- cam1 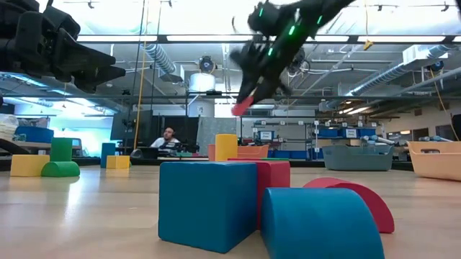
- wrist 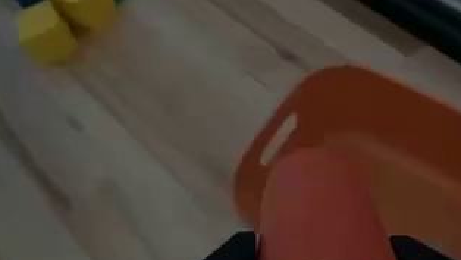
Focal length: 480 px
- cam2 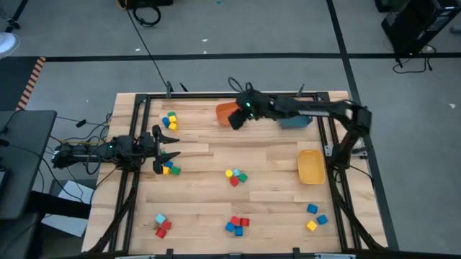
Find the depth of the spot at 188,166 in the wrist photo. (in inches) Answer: 12.3 in.
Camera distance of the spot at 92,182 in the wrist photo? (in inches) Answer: 12.9 in.
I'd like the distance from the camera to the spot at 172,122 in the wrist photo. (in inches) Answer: 13.1 in.
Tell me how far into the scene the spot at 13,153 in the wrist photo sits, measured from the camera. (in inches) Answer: 14.1 in.
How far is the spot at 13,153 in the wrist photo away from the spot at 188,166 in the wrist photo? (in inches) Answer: 5.3 in.
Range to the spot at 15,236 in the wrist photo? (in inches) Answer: 12.7 in.
